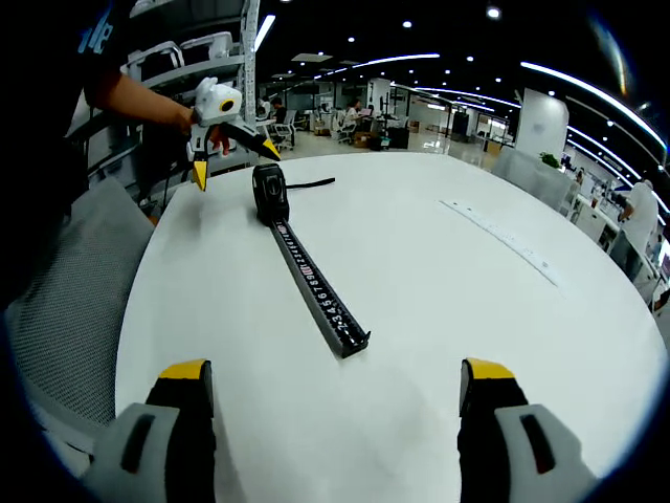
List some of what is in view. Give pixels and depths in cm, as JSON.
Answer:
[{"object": "case", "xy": [269, 191], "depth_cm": 30.2}, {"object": "blade", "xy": [311, 281], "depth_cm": 22.3}]

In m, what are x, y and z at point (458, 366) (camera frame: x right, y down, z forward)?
(0.106, 0.095, 0.160)

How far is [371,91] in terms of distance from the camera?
4799 millimetres

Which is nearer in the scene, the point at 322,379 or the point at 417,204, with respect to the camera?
the point at 322,379

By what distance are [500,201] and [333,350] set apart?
0.612 m

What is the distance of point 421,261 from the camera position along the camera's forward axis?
0.272 metres

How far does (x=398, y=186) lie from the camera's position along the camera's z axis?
486 mm

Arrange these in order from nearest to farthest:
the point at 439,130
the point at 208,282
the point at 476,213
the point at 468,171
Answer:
the point at 208,282, the point at 476,213, the point at 468,171, the point at 439,130

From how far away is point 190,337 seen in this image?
0.171 meters

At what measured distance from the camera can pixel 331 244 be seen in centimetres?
29.5

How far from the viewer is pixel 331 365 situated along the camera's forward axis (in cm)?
16.6

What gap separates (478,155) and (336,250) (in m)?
6.051

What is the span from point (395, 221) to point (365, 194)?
11.7 cm

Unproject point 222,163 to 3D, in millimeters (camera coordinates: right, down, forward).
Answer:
(-577, -472, 916)

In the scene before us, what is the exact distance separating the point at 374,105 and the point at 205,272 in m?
6.533

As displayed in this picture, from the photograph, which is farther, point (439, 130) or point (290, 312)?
point (439, 130)

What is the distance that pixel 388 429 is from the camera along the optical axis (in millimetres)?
123

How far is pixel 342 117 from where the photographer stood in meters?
4.601
